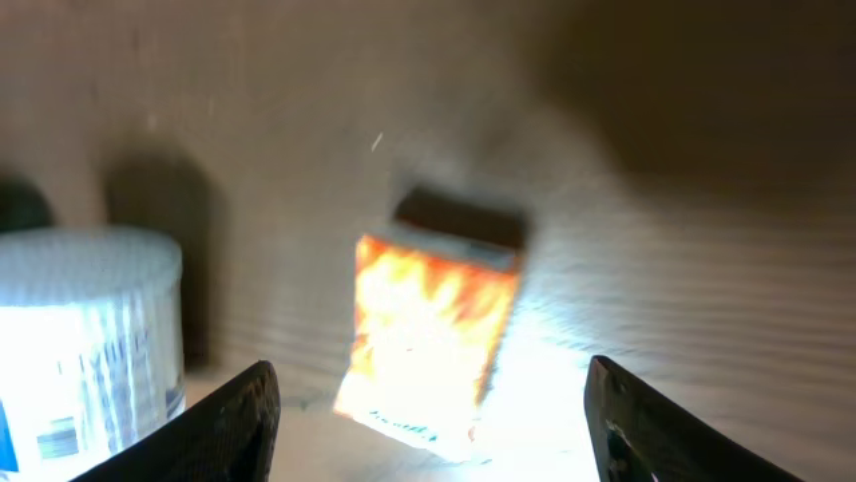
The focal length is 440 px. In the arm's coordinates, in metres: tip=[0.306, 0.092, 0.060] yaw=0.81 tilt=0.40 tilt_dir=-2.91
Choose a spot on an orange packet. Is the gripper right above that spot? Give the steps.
Orange packet: pixel (435, 301)
Spot straight below the gripper: (469, 325)
Error right in the picture ≈ -0.010 m
Error up in the picture ≈ 0.007 m
Picture right, in the arm's axes = (cos(yaw), sin(yaw)) = (cos(0.81), sin(0.81)) = (0.689, 0.724)
Picture up, in the arm's axes = (-sin(yaw), cos(yaw)) = (-0.724, 0.689)
Move = error right × picture right + error up × picture up = -0.010 × (0.689, 0.724) + 0.007 × (-0.724, 0.689) = (-0.012, -0.002) m
Goal = tip + move = (0.306, 0.092) + (-0.012, -0.002) = (0.294, 0.090) m
Distance to move = √((-0.012)² + (-0.002)²) = 0.012 m
Lined up (within 0.02 m)? 0.012 < 0.02, so yes
